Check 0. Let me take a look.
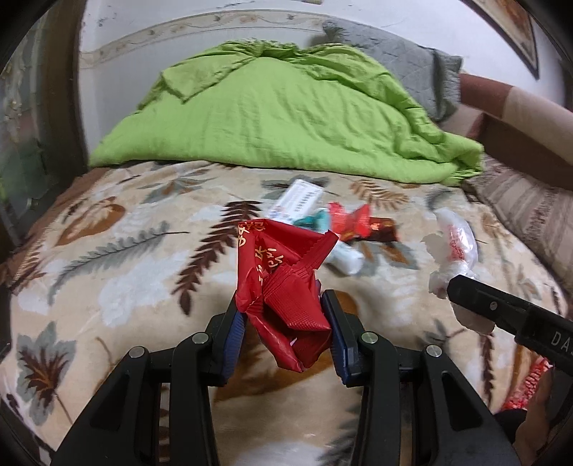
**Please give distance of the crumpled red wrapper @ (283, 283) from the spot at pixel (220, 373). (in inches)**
The vector from the crumpled red wrapper @ (283, 283) to the spot at pixel (220, 373) has a length of 2.0 inches.

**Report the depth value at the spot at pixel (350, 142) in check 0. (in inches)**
The photo places the spot at pixel (350, 142) in check 0 at a depth of 21.5 inches.

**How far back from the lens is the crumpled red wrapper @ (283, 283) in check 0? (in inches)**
The estimated depth of the crumpled red wrapper @ (283, 283) in check 0 from the camera is 4.1 inches.

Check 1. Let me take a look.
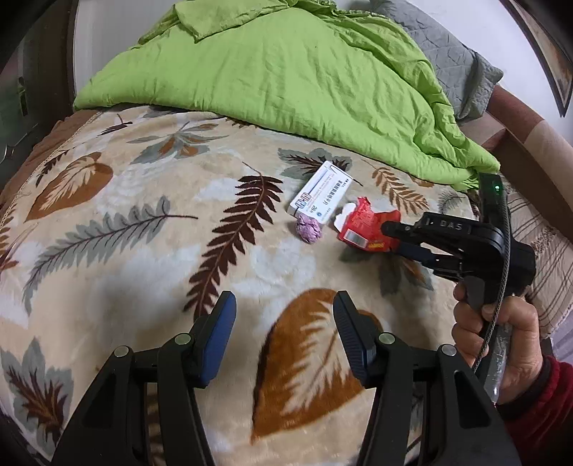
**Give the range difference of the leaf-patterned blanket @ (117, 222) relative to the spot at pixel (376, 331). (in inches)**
With the spot at pixel (376, 331) set to zero depth, the leaf-patterned blanket @ (117, 222) sits at 4.7 inches.

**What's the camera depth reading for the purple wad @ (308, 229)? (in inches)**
From the viewpoint of this photo, the purple wad @ (308, 229) is 9.7 inches away.

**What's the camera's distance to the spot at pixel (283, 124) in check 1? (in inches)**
The spot at pixel (283, 124) in check 1 is at a depth of 16.0 inches.

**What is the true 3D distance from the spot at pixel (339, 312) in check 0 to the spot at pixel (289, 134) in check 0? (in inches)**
The direct distance between the spot at pixel (339, 312) in check 0 and the spot at pixel (289, 134) in check 0 works out to 20.3 inches.

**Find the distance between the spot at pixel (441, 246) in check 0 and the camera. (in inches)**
The spot at pixel (441, 246) in check 0 lies at roughly 5.5 inches from the camera.

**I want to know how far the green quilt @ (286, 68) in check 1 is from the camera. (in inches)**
Along the camera's viewing axis, the green quilt @ (286, 68) in check 1 is 14.7 inches out.

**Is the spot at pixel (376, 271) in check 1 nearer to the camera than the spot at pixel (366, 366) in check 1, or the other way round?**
Between the spot at pixel (366, 366) in check 1 and the spot at pixel (376, 271) in check 1, the one closer to the camera is the spot at pixel (366, 366) in check 1.

